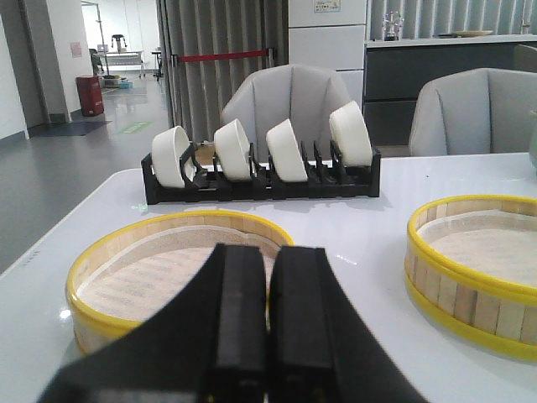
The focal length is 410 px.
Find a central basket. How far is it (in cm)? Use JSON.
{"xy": [135, 269], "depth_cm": 46.7}
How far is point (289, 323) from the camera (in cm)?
8.2
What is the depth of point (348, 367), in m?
0.07
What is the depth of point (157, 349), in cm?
7.1
